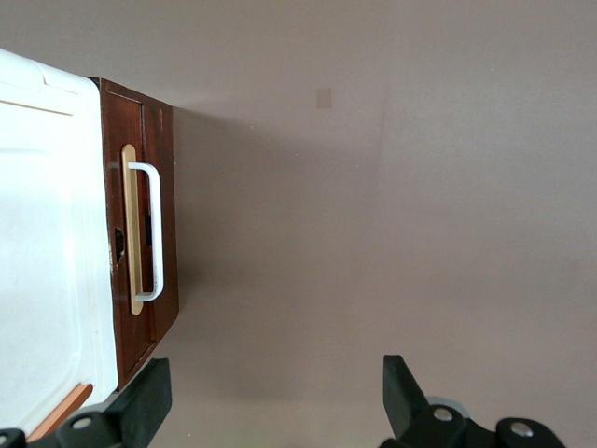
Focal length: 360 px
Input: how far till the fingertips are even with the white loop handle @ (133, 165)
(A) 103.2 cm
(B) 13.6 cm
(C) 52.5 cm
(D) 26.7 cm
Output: (D) 26.7 cm
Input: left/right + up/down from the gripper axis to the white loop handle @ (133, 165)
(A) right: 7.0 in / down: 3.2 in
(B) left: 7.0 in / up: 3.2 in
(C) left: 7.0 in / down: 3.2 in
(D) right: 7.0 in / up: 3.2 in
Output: (B) left: 7.0 in / up: 3.2 in
